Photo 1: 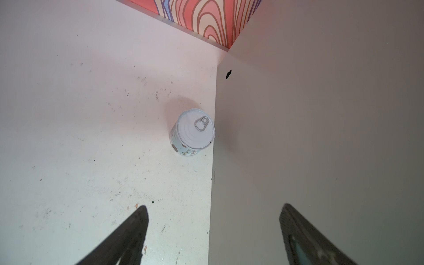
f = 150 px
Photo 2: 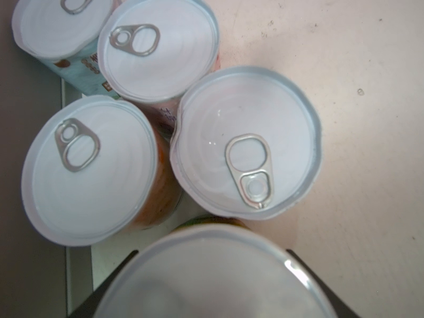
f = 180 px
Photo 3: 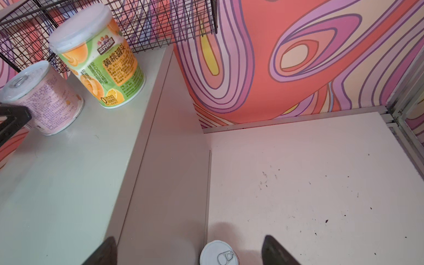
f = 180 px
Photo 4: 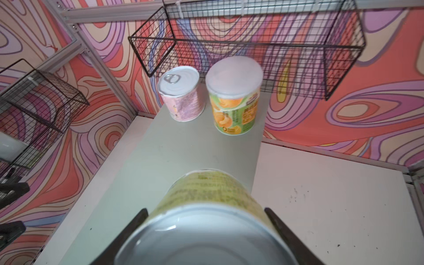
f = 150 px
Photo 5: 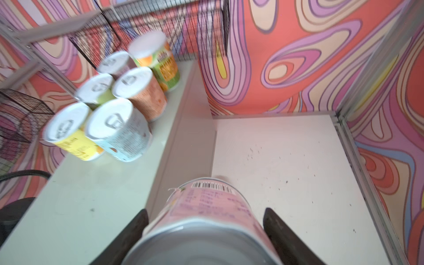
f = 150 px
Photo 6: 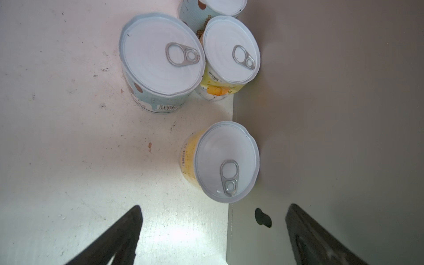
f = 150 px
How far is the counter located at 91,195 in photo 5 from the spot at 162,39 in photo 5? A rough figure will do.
27cm
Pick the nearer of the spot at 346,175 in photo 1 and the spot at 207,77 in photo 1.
the spot at 346,175 in photo 1
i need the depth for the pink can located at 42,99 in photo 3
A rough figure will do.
20cm
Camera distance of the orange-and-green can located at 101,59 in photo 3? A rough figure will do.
19cm
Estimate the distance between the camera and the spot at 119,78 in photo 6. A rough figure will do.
17cm
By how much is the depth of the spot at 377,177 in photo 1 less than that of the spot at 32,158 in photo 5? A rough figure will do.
52cm
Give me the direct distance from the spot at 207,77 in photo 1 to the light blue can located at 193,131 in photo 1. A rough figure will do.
19cm
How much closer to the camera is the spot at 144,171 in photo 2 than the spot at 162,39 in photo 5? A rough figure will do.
18cm
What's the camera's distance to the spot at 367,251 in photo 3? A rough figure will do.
39cm
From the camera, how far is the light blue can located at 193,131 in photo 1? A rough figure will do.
27cm
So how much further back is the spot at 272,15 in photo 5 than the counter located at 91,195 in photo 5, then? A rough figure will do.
18cm
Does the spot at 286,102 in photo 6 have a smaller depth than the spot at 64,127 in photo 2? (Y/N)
N
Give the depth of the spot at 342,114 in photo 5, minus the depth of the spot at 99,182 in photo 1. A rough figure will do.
36cm
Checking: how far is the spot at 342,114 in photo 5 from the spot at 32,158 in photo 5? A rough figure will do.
128cm
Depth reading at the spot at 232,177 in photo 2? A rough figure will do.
9cm
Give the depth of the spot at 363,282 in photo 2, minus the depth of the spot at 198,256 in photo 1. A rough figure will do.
-14cm
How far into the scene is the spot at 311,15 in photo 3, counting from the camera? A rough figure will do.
43cm
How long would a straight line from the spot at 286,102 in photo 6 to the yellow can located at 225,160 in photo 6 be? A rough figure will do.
8cm
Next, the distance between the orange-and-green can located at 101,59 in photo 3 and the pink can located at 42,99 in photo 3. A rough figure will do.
10cm
